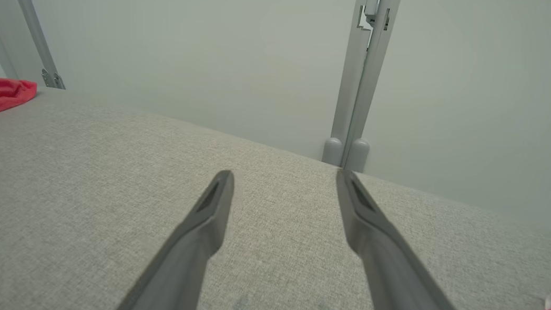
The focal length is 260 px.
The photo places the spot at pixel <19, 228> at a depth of 17.5 centimetres.
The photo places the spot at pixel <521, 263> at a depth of 18.9 centimetres.
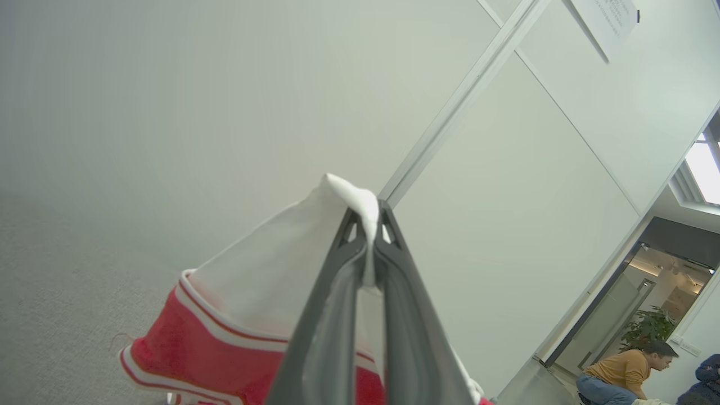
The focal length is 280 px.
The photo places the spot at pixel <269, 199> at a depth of 51.9 centimetres.
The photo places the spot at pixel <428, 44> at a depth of 48.6 centimetres.
